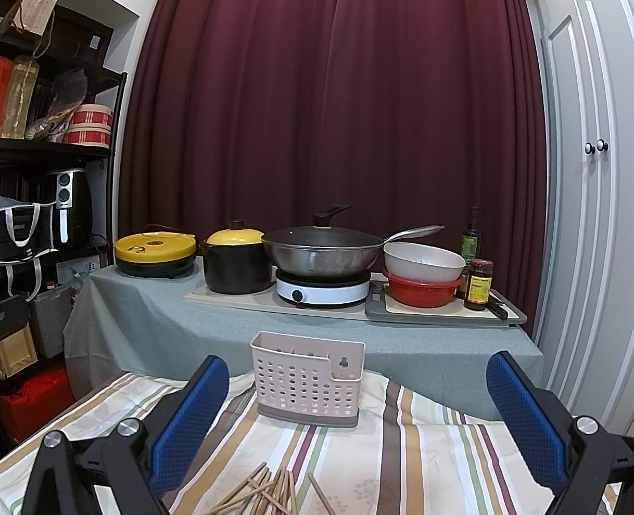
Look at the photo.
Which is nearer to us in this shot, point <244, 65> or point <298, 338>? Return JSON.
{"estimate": "point <298, 338>"}

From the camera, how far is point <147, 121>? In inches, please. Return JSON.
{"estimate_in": 48.1}

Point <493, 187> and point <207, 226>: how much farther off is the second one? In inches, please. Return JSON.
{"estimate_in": 12.7}

